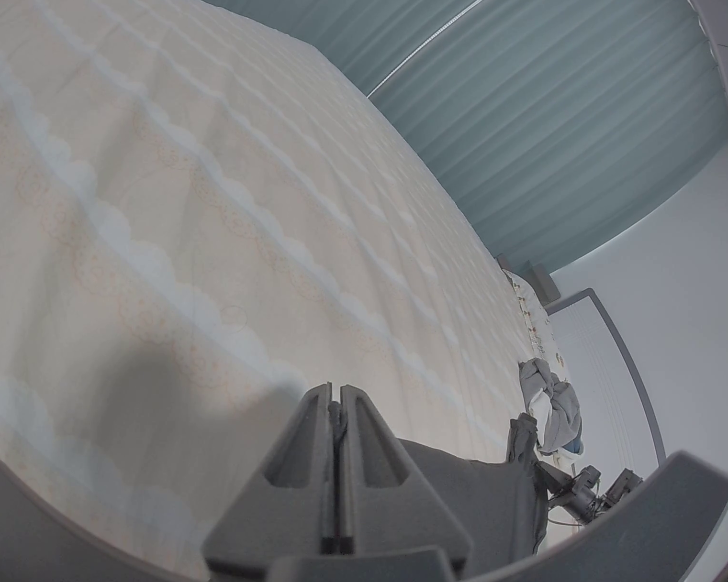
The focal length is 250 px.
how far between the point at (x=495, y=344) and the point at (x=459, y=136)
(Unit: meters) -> about 1.21 m
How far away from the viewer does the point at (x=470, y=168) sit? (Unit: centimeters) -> about 129 cm
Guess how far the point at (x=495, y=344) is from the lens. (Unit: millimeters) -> about 473 mm
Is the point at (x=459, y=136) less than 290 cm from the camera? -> yes
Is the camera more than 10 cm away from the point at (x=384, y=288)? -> yes
